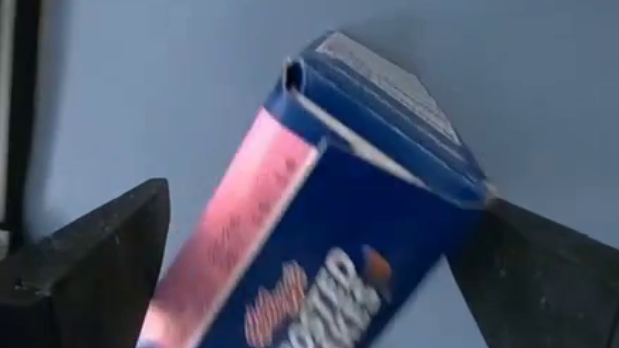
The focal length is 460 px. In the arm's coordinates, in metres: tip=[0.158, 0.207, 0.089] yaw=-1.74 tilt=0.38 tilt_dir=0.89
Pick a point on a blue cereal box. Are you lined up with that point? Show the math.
Blue cereal box: at (317, 229)
Where the gripper would land: (304, 198)
Error right in the picture ≈ 0.010 m
Error up in the picture ≈ 0.007 m (measured in the arm's xy plane; from this camera angle, the point appears below the landing spot)
Picture right, in the arm's axes = (cos(yaw), sin(yaw)) = (cos(-1.74), sin(-1.74)) = (-0.168, -0.986)
Picture up, in the arm's axes = (-sin(yaw), cos(yaw)) = (0.986, -0.168)
Move = error right × picture right + error up × picture up = 0.010 × (-0.168, -0.986) + 0.007 × (0.986, -0.168) = (0.005, -0.011) m
Target = tip + move = (0.158, 0.207) + (0.005, -0.011) = (0.163, 0.196) m
Distance to move = √(0.005² + (-0.011)²) = 0.012 m
Lined up (within 0.02 m)? 0.012 < 0.02, so yes
